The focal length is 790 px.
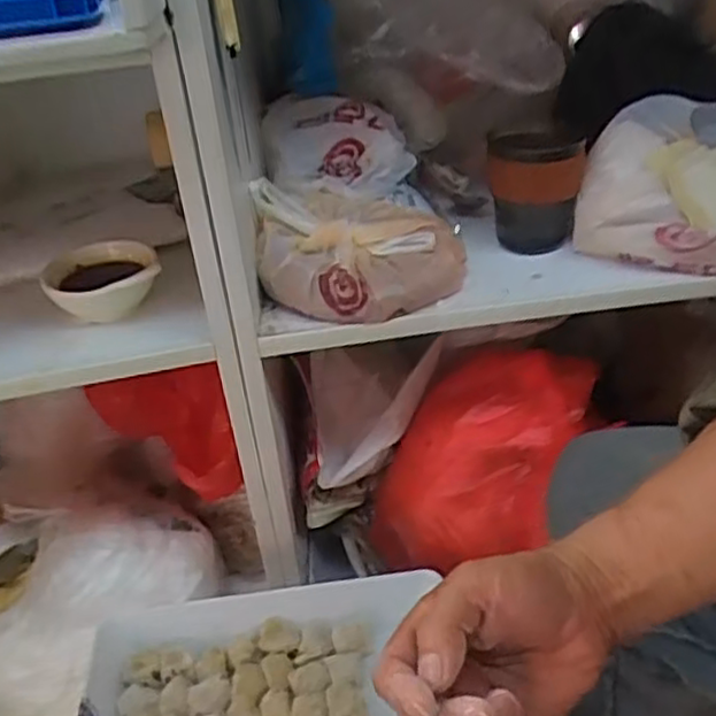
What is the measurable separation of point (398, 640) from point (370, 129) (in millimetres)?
483

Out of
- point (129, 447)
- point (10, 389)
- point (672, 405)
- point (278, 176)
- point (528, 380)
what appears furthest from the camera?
point (129, 447)

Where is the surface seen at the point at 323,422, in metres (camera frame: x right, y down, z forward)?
(-0.037, 0.070, 0.861)

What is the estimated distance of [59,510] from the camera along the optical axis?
88.6 centimetres

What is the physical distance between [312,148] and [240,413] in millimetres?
247

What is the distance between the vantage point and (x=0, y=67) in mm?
461

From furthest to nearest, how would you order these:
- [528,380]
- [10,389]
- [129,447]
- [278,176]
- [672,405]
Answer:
[129,447] → [672,405] → [528,380] → [278,176] → [10,389]

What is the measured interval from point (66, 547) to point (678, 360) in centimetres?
72.5

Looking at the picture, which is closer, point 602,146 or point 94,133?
point 602,146

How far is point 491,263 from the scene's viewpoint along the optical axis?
72.7cm

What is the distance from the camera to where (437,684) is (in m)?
0.363

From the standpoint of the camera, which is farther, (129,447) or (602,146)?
(129,447)

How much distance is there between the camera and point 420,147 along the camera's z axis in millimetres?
791

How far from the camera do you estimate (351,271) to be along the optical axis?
67.2 cm

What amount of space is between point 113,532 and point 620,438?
22.23 inches

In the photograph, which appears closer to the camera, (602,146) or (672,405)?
(602,146)

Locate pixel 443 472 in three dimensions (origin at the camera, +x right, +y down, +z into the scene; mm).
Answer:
(85, 115, 791)

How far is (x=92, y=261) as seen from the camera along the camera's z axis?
743 millimetres

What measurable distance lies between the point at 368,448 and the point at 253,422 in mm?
173

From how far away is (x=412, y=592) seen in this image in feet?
2.365

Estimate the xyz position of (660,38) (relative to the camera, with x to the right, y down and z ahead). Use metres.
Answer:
(0.309, -0.327, 0.811)

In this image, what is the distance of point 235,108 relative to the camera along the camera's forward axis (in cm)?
66.5

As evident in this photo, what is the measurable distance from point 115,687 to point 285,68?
1.917ft
